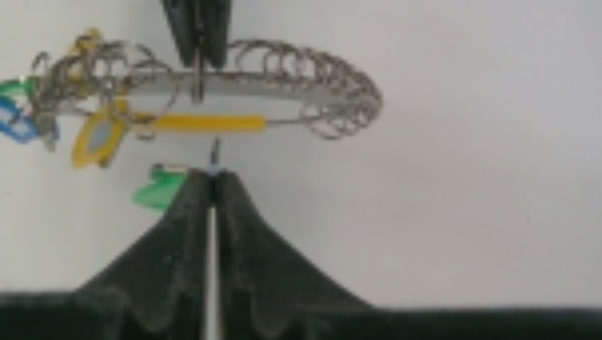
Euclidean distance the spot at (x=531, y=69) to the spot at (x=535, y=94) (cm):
3
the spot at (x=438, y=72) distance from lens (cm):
57
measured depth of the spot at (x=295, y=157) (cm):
46
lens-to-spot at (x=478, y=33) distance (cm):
61
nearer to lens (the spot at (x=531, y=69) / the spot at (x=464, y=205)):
spot at (x=464, y=205)
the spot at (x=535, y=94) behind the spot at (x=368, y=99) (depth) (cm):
43
